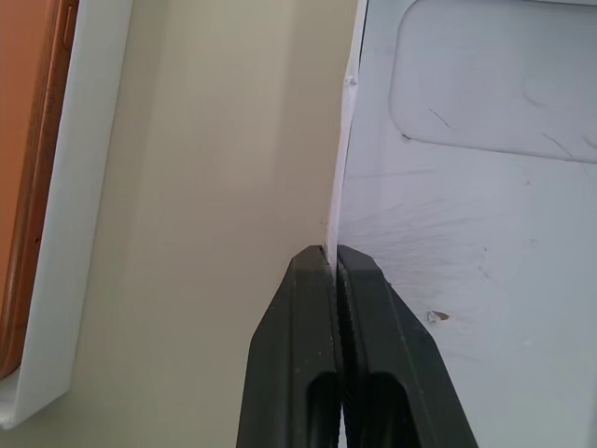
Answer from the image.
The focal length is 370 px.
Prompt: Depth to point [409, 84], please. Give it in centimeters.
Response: 10.6 centimeters.

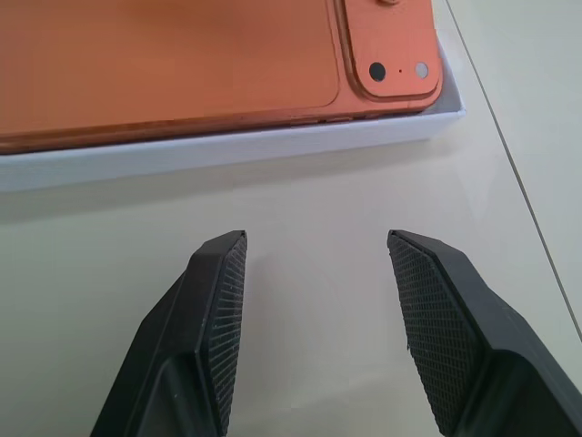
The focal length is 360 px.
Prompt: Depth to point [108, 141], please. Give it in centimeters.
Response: 10.5 centimeters.

